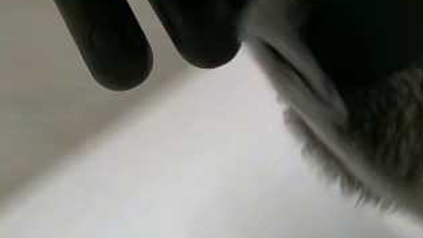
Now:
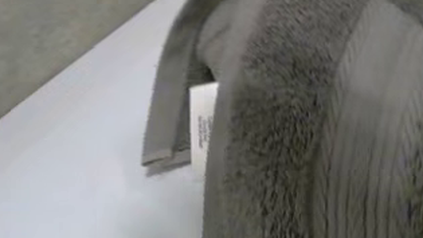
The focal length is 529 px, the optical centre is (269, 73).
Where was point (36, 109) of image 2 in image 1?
[218, 87]
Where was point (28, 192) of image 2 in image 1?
[215, 182]
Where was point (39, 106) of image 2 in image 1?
[220, 84]
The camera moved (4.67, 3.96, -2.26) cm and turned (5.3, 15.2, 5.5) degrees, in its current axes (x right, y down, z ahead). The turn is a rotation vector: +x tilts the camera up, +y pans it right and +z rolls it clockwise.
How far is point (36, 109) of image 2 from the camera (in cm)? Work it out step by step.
Same point in image 1: (218, 87)
Lens distortion: small
Without the rotation = (218, 87) rotated by (-5.3, -15.2, -5.5) degrees = (72, 151)
Shift in y = 151 - 109 = 42 px
Pixels from centre = 151 - 73 = 78 px
Depth = (focal length × move down - pixels from centre × move ahead) / shift = (529 × 3.96 - 78 × (-2.26)) / 42 = (2094.84 - (-176.28)) / 42 = 2271.12 / 42 = 54.1 cm
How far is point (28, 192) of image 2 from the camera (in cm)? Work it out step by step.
Same point in image 1: (215, 182)
Lens distortion: small
Without the rotation = (215, 182) rotated by (-5.3, -15.2, -5.5) degrees = (77, 255)
Shift in y = 255 - 192 = 63 px
Pixels from centre = 255 - 73 = 182 px
Depth = (focal length × move down - pixels from centre × move ahead) / shift = (529 × 3.96 - 182 × (-2.26)) / 63 = (2094.84 - (-411.32)) / 63 = 2506.16 / 63 = 39.8 cm
